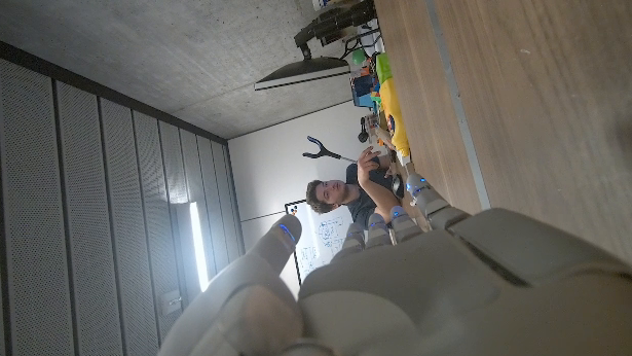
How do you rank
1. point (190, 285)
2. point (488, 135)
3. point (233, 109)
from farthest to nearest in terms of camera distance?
point (233, 109) > point (190, 285) > point (488, 135)

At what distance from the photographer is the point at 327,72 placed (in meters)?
0.862

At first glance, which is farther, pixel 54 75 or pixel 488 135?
pixel 54 75

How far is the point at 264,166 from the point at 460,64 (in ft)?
8.035

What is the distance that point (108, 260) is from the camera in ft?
4.197

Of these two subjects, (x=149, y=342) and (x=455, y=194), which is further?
(x=149, y=342)

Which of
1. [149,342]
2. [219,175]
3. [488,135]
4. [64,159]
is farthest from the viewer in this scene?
[219,175]

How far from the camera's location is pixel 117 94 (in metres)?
1.590

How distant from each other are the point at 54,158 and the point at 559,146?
5.922 ft

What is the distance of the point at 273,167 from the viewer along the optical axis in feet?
8.337

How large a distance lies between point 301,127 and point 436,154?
2.272 m

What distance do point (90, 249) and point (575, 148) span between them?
1.766 m

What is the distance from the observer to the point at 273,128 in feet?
8.568

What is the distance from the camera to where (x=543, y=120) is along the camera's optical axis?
14.1cm

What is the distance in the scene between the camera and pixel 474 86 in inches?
8.20

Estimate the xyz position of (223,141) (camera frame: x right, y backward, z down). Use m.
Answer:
(-1.043, -2.617, -0.375)

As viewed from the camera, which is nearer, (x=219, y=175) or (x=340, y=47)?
(x=340, y=47)

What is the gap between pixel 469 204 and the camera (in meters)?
0.266

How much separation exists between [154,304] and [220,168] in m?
1.305

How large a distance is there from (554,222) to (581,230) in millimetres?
18

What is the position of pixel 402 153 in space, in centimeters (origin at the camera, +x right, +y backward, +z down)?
(23.4, -61.5, -5.9)

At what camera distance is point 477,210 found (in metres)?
0.249

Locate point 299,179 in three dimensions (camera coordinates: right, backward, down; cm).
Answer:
(-17.4, -244.9, 1.9)
